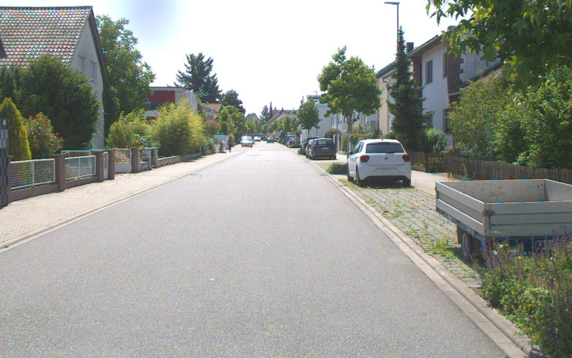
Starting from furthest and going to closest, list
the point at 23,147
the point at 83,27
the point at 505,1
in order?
the point at 83,27 > the point at 23,147 > the point at 505,1

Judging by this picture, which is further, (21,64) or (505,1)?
(21,64)

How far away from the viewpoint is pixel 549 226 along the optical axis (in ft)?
23.5

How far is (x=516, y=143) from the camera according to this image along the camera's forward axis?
2018cm

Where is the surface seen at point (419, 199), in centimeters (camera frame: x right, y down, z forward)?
(327, 48, 1679)

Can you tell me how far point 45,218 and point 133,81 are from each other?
3989cm

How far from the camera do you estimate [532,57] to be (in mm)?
5882

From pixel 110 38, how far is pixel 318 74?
23644mm

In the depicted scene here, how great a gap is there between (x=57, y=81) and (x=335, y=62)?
12.3m

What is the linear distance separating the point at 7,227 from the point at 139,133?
105 feet

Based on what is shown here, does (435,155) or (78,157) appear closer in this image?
(78,157)

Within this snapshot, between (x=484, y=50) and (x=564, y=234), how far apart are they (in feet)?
6.82

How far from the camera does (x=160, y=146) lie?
41.2m

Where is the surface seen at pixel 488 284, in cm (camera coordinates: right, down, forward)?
(197, 97, 672)

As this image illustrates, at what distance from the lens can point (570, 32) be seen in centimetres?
562

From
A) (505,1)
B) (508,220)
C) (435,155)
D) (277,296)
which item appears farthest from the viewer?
(435,155)

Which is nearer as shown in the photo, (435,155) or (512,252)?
(512,252)

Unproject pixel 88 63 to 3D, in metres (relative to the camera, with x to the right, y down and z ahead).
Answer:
(-11.05, -6.14, 37.79)

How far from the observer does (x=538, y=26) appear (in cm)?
556

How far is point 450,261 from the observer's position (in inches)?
344

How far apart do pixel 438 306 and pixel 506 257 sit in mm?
1248

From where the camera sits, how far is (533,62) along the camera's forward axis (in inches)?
230

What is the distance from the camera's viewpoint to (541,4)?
5193 mm
